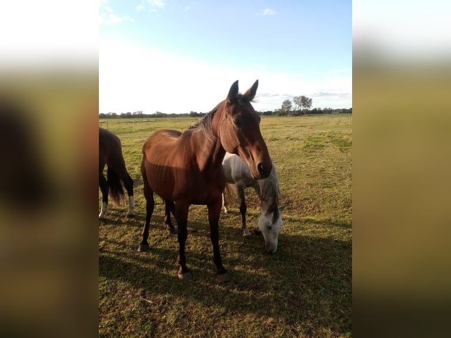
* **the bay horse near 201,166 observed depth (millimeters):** 2496
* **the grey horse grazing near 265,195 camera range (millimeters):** 3097
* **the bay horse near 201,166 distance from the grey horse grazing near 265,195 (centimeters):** 93.6
